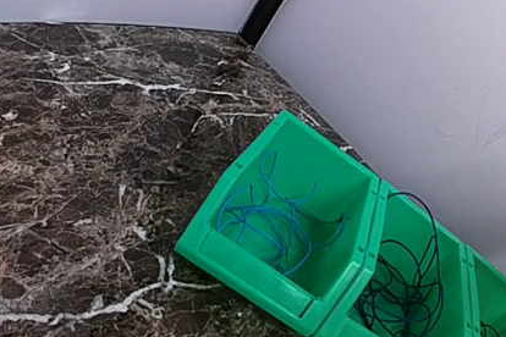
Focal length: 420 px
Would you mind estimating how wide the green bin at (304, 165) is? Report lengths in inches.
5.1
